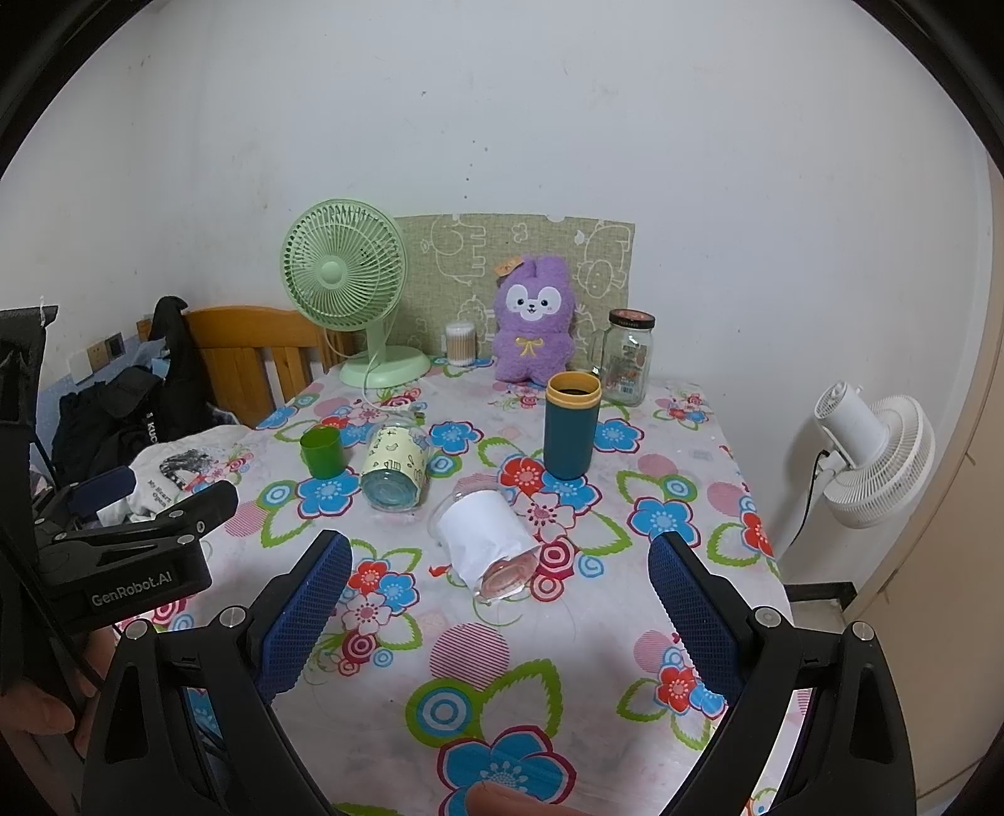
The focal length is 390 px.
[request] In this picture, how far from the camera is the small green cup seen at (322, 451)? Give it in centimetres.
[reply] Estimated at 41.3 centimetres.
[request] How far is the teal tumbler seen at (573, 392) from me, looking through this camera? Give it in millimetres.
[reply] The camera is 418 millimetres from the teal tumbler seen at (573, 392).
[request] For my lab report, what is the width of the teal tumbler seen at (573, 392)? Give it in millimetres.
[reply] Maybe 55 millimetres.
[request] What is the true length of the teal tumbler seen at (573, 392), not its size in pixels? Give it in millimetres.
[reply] Probably 123 millimetres.
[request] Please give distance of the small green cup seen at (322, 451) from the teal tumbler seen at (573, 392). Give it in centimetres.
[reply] 29.3 centimetres or so.
